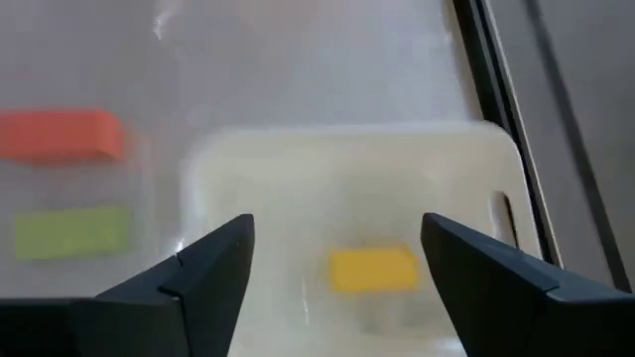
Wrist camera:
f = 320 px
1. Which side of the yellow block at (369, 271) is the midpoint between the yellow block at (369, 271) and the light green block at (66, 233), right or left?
left
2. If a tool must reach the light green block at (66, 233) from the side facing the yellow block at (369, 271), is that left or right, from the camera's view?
right
